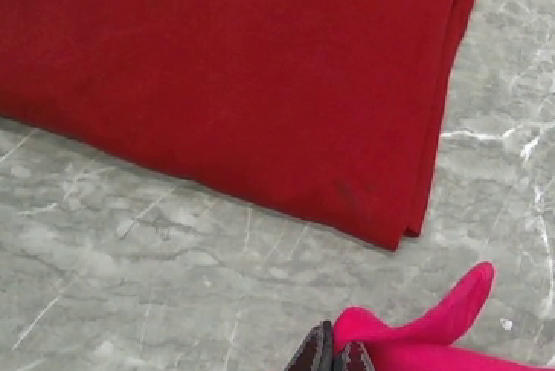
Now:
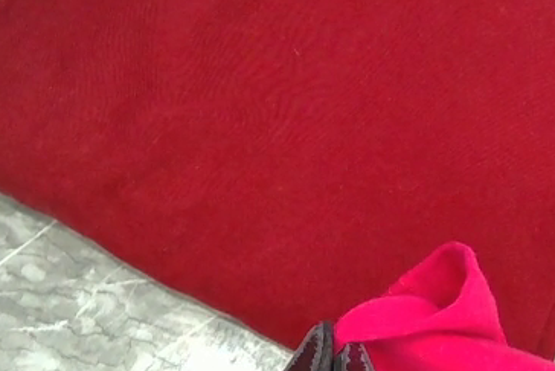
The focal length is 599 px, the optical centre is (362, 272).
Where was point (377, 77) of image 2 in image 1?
[270, 1]
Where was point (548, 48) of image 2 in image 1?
out of view
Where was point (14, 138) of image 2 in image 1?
out of view
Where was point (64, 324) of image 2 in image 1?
[55, 205]
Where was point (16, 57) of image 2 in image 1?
out of view
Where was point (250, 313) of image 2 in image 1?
[206, 170]
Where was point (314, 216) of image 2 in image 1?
[243, 94]
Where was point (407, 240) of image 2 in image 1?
[313, 105]
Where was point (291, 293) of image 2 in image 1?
[236, 148]
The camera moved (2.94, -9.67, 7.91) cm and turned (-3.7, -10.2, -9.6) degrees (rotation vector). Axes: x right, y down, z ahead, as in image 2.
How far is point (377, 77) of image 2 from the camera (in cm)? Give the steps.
Same point in image 1: (270, 1)
Lens distortion: small
Without the rotation = (270, 1) rotated by (3.7, 10.2, 9.6) degrees = (427, -49)
Disparity in y = -49 - 77 = -126 px
Pixels from centre = -49 - 272 = -321 px
Depth = (focal length × move down - pixels from centre × move ahead) / disparity = (599 × (-9.67) - (-321) × 7.91) / (-126) = (-5792.33 - (-2539.11)) / (-126) = -3253.22 / (-126) = 25.8 cm
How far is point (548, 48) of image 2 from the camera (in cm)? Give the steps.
Same point in image 1: out of view, so can't triangulate
Depth by eye ≈ 26.8 cm
